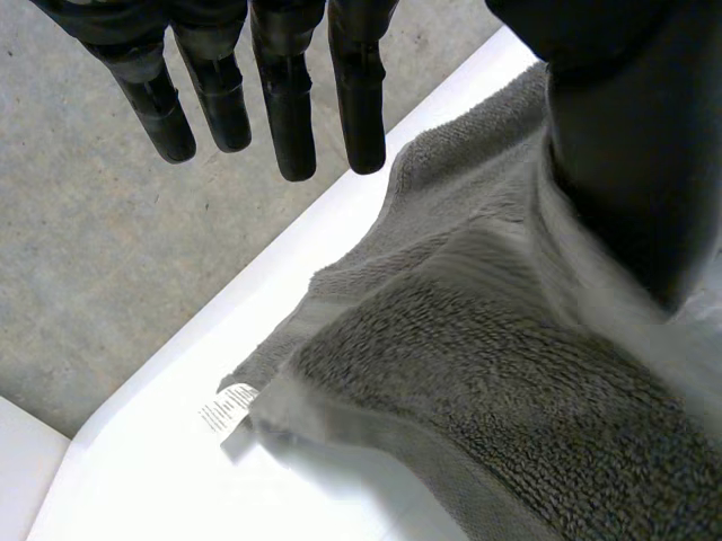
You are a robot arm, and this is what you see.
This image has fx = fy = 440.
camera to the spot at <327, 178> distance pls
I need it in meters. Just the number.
0.683
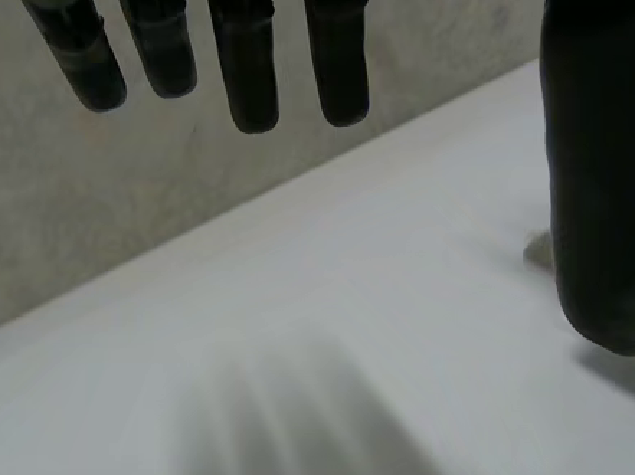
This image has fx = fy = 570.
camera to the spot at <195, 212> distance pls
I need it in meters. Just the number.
0.673
